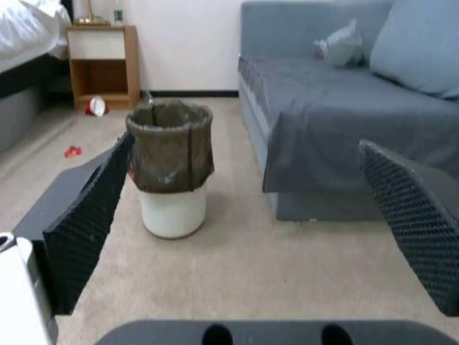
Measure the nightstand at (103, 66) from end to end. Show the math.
Real span ≈ 43.4 cm
Edges: (70, 68), (138, 65)
Span in pixels = √((138 − 70)² + (68 − 65)²) = 68 px
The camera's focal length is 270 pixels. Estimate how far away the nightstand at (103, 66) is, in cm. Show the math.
Distance from the camera = focal length × real span ÷ span in pixels = 270 × 43.4 ÷ 68 = 172.3 cm
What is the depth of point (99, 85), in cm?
194.6
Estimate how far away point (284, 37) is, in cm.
187.4
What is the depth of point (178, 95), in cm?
209.2
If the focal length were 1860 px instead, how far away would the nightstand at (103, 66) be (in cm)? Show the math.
Distance from the camera = focal length × real span ÷ span in pixels = 1860 × 43.4 ÷ 68 = 1187.1 cm
